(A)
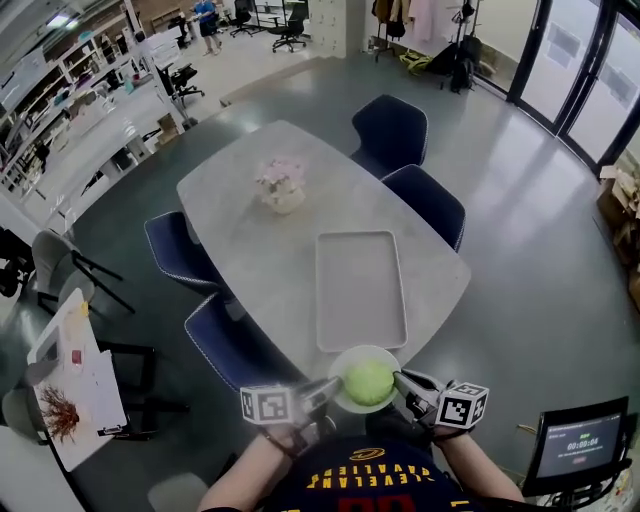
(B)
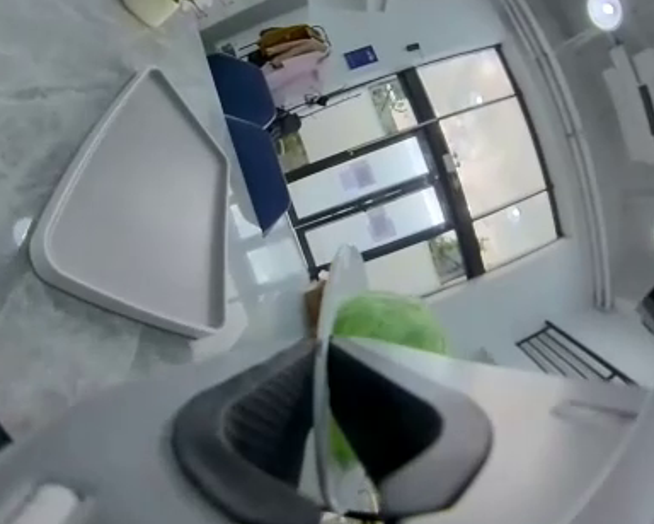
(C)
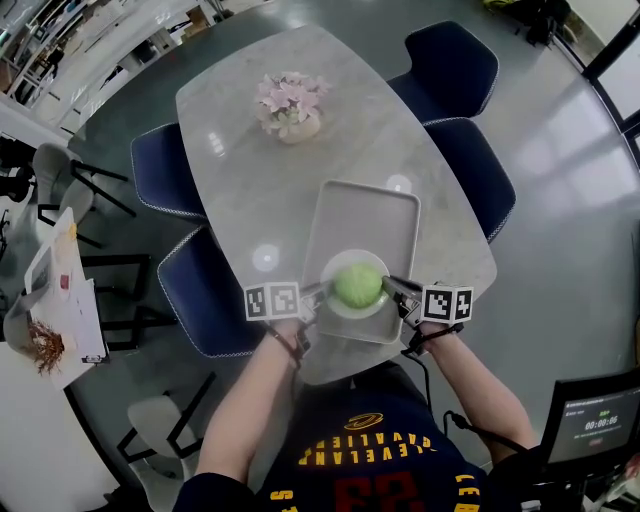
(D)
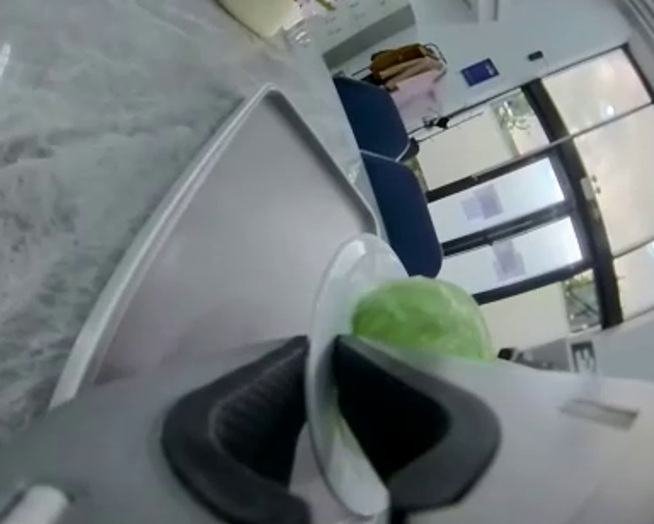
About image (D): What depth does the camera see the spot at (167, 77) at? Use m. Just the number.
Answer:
0.15
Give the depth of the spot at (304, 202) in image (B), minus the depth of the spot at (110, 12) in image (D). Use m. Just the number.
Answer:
3.87
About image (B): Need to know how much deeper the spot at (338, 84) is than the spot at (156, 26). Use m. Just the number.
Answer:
2.84
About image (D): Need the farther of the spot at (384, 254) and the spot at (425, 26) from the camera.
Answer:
spot at (425, 26)
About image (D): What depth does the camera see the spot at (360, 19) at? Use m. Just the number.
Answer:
2.62
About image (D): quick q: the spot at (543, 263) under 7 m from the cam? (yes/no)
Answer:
Yes.
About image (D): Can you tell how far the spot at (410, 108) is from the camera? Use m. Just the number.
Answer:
2.95
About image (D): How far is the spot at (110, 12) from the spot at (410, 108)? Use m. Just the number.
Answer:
3.63
